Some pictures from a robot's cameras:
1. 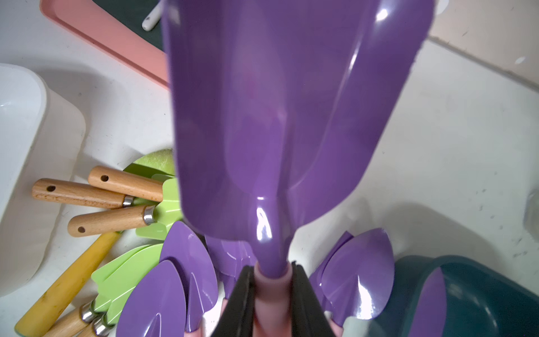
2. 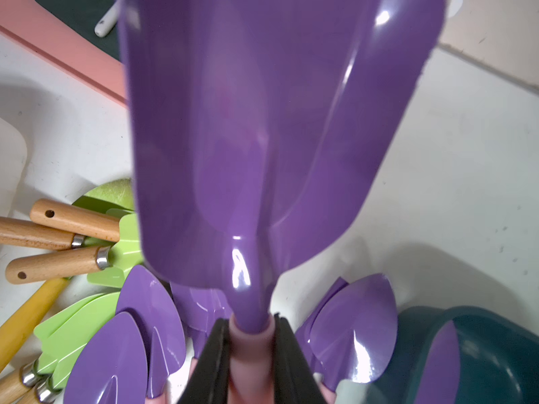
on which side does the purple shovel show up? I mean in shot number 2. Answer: Right.
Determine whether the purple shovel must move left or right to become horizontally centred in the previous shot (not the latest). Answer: Left.
